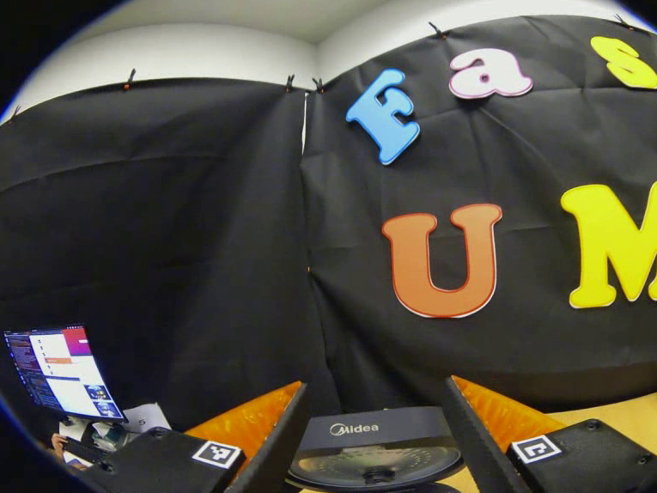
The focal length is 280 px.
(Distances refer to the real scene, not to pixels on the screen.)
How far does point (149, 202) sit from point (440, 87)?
0.862m

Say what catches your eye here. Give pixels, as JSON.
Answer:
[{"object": "monitor", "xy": [58, 372]}, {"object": "lid", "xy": [378, 451]}]

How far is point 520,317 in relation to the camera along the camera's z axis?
0.470 m

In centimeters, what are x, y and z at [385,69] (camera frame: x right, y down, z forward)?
(14.5, -66.0, 69.7)

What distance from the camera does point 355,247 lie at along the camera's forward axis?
2.562ft

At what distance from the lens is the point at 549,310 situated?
0.422 metres

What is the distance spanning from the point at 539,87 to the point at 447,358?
2.633ft

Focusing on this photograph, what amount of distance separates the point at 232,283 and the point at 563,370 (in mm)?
903

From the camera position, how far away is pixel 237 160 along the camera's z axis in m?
0.789

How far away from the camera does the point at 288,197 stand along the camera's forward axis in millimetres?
876

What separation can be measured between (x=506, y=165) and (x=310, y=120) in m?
0.704

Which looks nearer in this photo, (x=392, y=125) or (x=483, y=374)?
(x=483, y=374)

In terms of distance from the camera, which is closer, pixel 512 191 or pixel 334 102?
pixel 512 191

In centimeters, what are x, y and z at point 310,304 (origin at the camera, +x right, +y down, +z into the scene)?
(-6.2, 21.2, 87.0)

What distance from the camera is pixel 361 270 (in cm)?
76.3

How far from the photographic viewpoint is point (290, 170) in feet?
2.917

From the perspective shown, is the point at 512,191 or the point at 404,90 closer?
the point at 512,191

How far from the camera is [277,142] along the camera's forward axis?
34.18 inches
